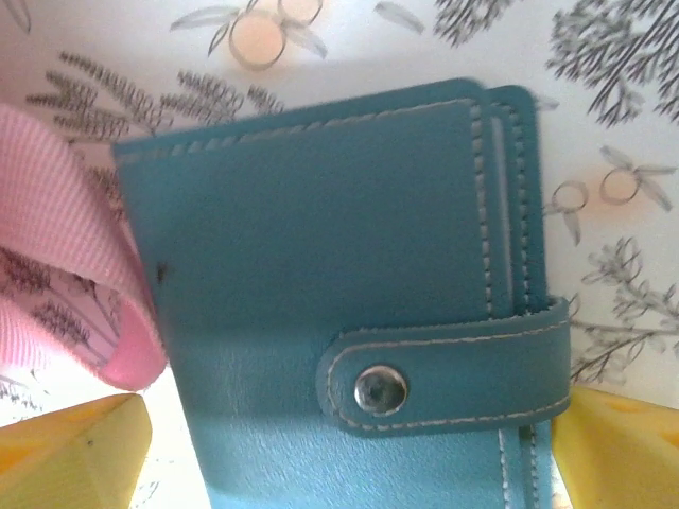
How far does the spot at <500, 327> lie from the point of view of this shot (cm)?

Roughly 7.4 cm from the viewpoint.

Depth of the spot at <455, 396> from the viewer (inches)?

That's 3.0 in.

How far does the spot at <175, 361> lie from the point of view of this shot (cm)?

Roughly 8.8 cm.

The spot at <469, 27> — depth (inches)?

Roughly 3.0 in.

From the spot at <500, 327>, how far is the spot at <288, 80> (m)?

I get 0.064 m.

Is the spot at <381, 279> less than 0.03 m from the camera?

No

